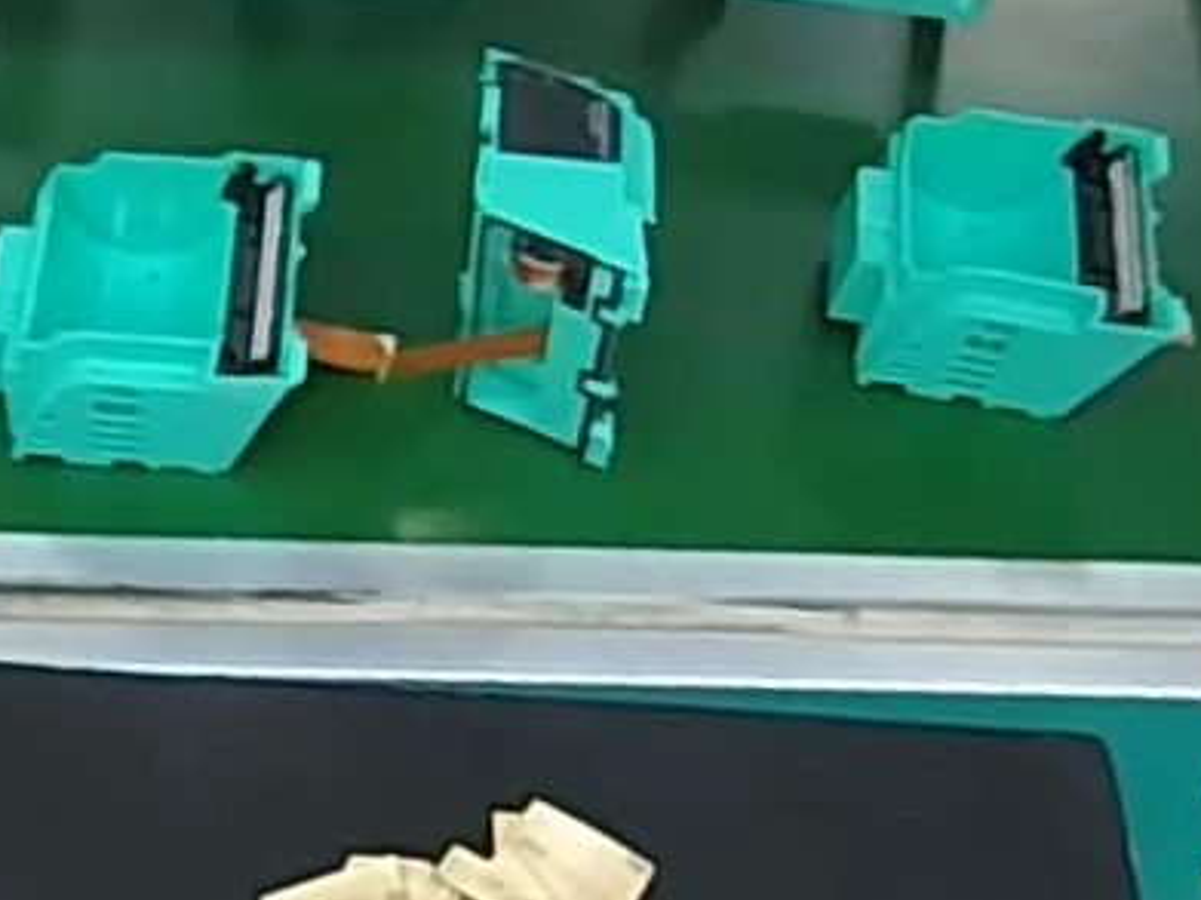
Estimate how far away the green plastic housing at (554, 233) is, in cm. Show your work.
Endpoints: (573, 73), (538, 441)
Physical span ≈ 9.2 cm
Apparent span = √((573 − 538)² + (441 − 73)²) = 370 px
Focal length ≈ 1880 px
Depth = focal length × physical span / apparent span = 1880 × 9.2 / 370 = 46.7 cm
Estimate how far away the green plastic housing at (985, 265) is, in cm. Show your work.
Endpoints: (824, 305), (1186, 308)
Physical span ≈ 9.7 cm
Apparent span = √((1186 − 824)² + (308 − 305)²) = 362 px
Depth = focal length × physical span / apparent span = 1880 × 9.7 / 362 = 50.4 cm
